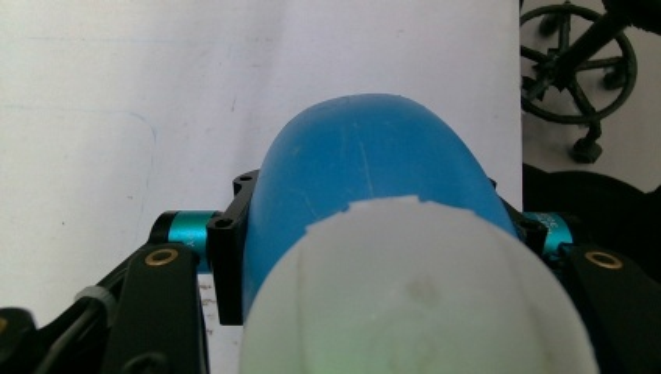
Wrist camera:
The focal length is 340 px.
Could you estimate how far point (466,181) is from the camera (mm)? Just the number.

87

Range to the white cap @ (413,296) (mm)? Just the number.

59

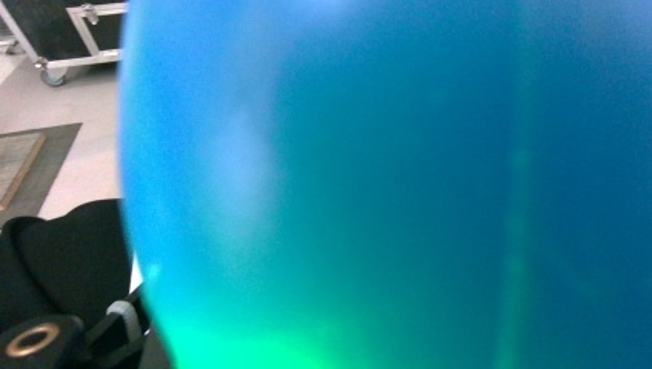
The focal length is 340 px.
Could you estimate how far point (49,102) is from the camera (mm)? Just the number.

1671

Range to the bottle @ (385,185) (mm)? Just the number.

45

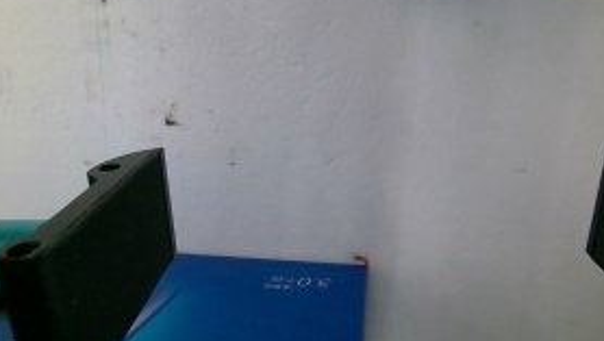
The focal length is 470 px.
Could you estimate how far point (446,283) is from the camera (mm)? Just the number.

269

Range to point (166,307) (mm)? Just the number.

225

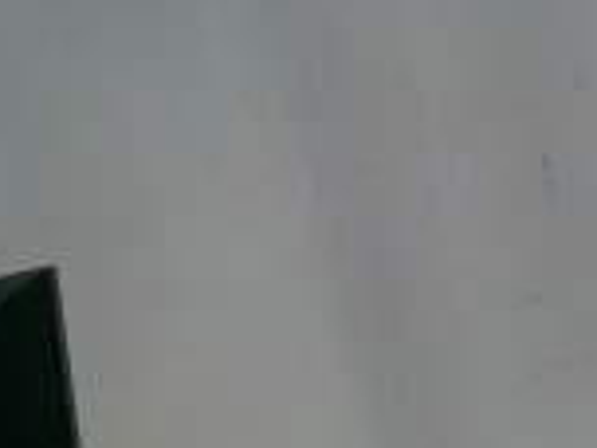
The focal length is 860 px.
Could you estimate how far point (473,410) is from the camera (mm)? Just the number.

282

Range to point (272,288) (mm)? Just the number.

269

